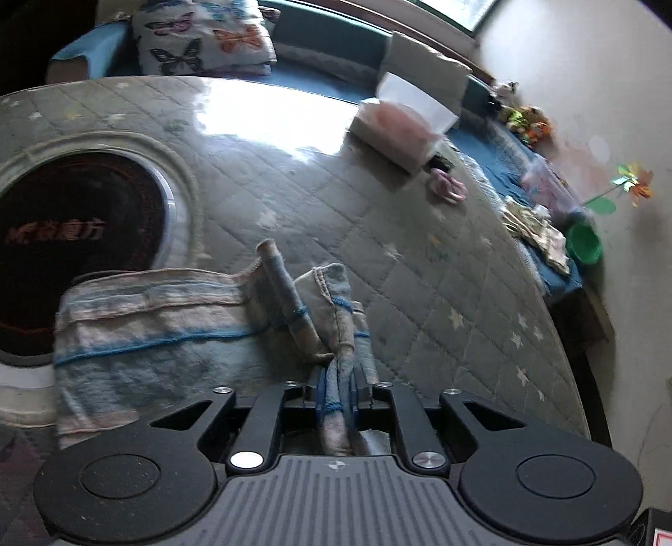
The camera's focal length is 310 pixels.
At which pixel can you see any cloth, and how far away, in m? <159, 332>, 0.153 meters
